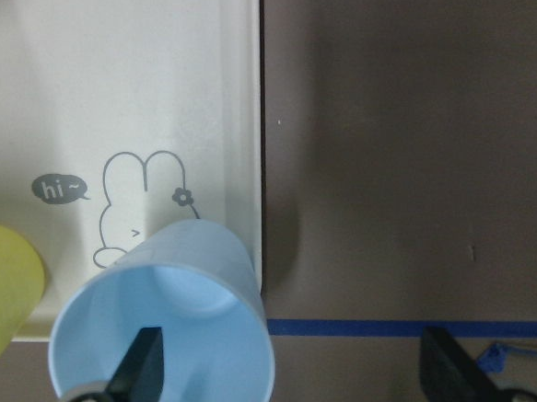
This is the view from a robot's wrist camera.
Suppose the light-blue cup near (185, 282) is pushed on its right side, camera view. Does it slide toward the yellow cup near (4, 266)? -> Yes.
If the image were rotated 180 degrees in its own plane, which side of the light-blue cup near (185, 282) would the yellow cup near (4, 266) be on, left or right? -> Right.
